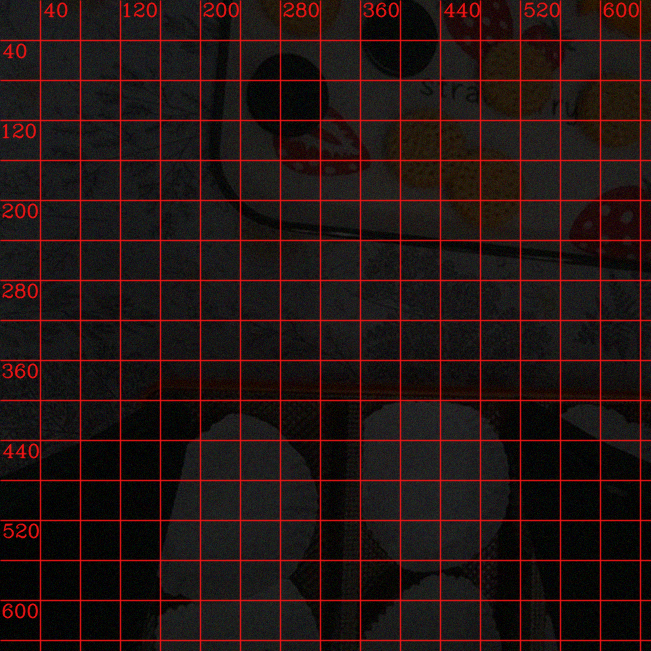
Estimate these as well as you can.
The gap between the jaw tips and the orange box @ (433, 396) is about 18.4 cm.
